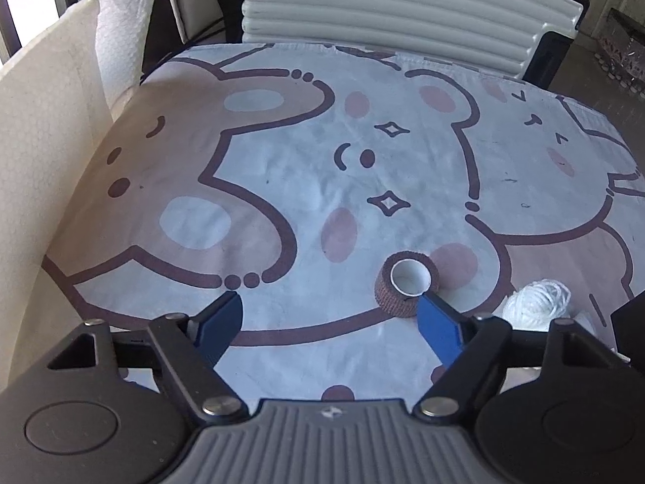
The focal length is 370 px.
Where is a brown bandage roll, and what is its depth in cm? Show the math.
Location: (406, 274)
Opposite edges: (381, 309), (427, 256)
Size in the image = √((427 − 381)² + (309 − 256)²) = 70 px
True size ≈ 5.1 cm
Distance from the camera = focal length × true size ÷ size in the image = 370 × 5.1 ÷ 70 = 27.0 cm
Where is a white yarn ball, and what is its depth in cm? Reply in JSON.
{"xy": [530, 310], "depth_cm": 22.7}
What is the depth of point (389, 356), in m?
0.24
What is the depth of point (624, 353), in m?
0.24
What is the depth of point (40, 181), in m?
0.24
